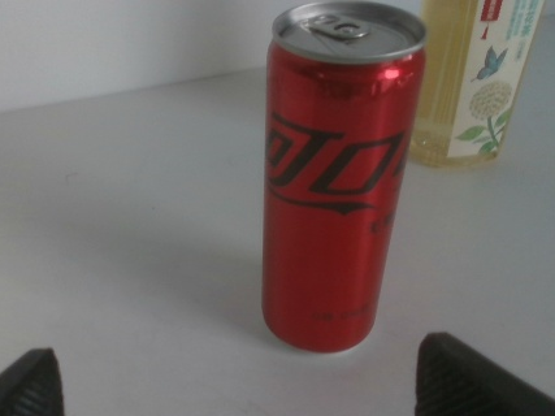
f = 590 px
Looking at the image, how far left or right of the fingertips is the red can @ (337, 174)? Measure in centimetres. Right: 3.6 centimeters.
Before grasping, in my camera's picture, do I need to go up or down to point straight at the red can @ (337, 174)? Up.
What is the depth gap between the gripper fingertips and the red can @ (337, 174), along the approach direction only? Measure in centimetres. About 10.0 centimeters.
